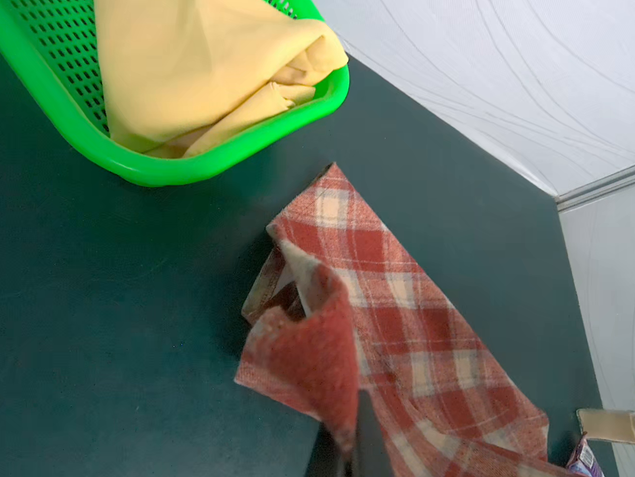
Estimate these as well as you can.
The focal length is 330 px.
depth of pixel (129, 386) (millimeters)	255
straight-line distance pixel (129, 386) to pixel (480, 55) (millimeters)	582
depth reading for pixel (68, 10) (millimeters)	316
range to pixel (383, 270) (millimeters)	382
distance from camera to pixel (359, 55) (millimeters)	507
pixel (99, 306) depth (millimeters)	263
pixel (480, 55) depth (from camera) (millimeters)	484
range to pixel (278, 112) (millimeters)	289
